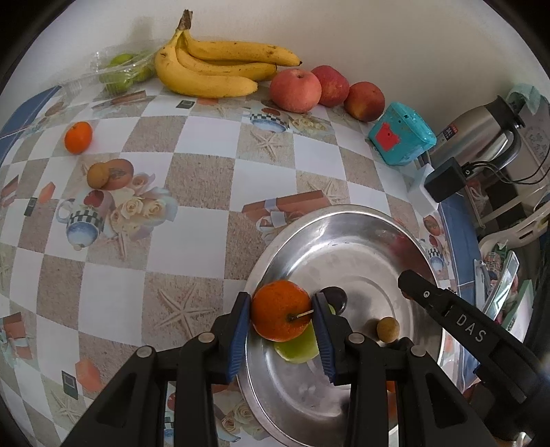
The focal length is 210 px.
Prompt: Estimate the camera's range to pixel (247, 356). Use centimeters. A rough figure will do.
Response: 12 centimeters

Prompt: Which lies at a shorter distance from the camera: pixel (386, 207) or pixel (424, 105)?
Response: pixel (386, 207)

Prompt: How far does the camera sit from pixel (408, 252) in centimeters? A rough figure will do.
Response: 21 centimeters

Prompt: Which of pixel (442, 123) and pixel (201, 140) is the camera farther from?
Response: pixel (442, 123)

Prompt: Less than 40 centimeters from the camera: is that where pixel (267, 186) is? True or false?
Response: true

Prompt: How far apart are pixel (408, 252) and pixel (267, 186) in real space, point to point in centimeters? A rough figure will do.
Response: 17 centimeters

